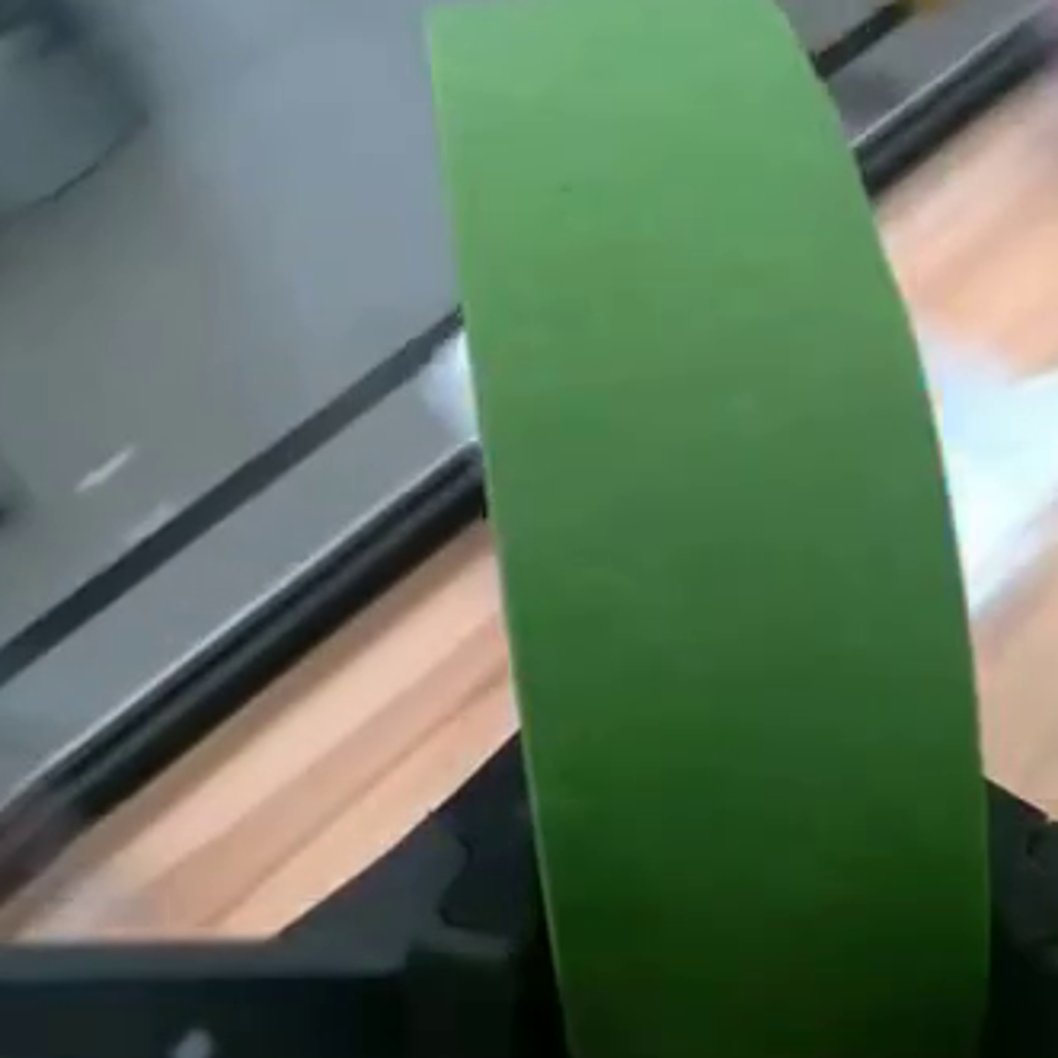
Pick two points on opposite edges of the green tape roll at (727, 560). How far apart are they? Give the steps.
Real size ≈ 2.7 cm
Edge pixels: (506, 592), (950, 531)
Size in pixels = sqrt((950 - 506)^2 + (592 - 531)^2) = 448 px
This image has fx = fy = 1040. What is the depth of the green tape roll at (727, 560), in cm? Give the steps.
Distance from the camera = focal length * real size / size in pixels = 1040 * 2.7 / 448 = 6.3 cm
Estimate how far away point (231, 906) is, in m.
0.361
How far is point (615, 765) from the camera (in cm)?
6.1
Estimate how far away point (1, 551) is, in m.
1.674
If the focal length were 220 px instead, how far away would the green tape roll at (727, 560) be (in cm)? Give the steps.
Distance from the camera = focal length * real size / size in pixels = 220 * 2.7 / 448 = 1.3 cm
